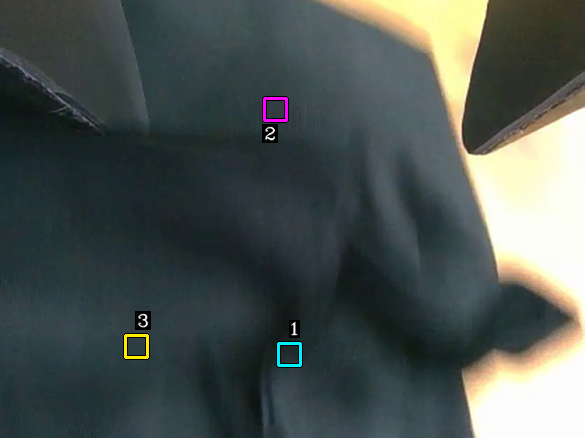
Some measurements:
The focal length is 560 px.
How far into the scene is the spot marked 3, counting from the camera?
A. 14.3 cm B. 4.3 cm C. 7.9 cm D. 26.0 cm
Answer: A.
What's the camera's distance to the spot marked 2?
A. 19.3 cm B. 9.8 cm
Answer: A.
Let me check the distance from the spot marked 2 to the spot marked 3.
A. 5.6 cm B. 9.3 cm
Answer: B.
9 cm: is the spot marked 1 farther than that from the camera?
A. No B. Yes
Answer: B.
